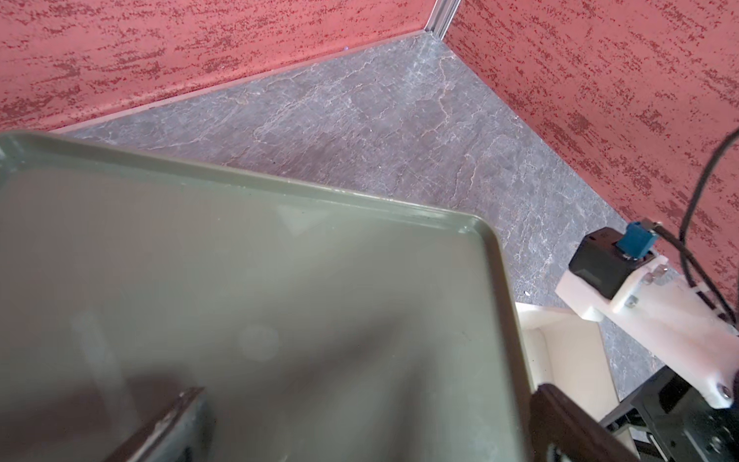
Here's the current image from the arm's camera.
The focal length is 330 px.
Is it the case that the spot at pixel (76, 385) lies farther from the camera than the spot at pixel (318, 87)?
no
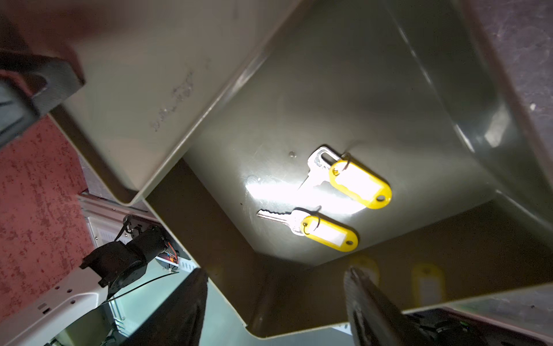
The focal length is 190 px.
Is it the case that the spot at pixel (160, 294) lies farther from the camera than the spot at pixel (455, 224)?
yes
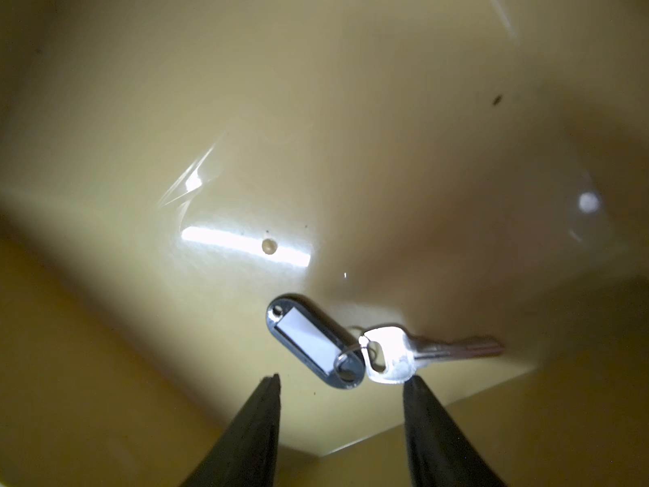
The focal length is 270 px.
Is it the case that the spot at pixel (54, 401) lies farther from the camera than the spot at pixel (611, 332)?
yes
